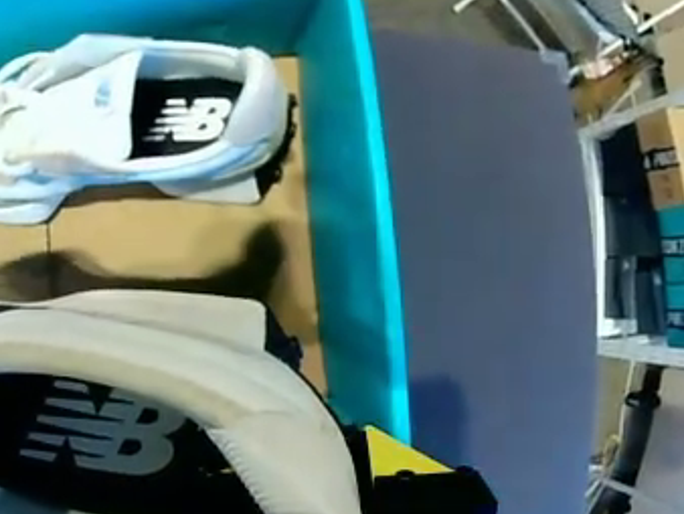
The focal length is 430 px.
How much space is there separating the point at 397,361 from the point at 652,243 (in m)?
1.29

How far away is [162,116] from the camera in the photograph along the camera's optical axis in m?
0.26

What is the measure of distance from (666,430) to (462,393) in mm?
1669

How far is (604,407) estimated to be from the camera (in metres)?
1.43

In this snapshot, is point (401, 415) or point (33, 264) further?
point (33, 264)

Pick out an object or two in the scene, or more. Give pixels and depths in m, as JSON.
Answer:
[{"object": "shoebox", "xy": [365, 179], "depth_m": 0.209}]

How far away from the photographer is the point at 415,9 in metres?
1.28

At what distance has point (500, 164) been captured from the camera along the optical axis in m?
0.39

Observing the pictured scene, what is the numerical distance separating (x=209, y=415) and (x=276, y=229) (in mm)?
260

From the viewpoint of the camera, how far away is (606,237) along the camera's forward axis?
50.87 inches

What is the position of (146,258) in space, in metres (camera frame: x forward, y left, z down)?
(0.295, 0.145, 0.000)

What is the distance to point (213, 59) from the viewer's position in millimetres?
231

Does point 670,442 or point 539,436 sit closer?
point 539,436

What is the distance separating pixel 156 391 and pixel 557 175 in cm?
44.9

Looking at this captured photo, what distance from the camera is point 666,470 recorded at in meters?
1.23

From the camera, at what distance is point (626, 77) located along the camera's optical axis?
1229mm

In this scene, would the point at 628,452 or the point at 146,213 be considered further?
the point at 628,452

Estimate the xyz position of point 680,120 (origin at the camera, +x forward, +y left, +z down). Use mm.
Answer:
(893, -972, -404)
